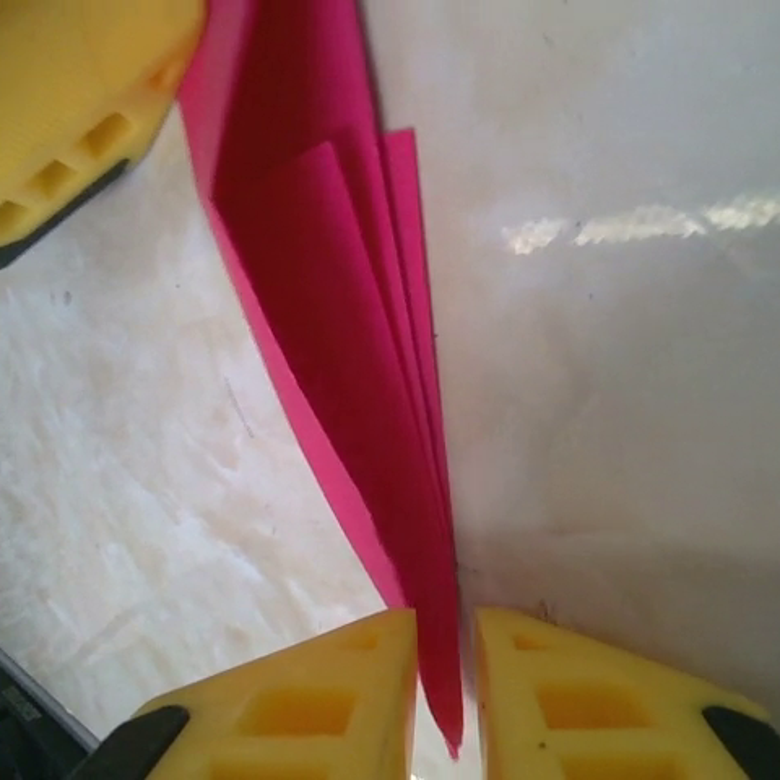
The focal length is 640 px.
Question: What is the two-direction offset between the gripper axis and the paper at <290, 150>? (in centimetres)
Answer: Left 2.2 centimeters, up 6.5 centimeters.

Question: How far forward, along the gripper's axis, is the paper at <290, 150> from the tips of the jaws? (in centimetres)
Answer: 2.8 centimeters.

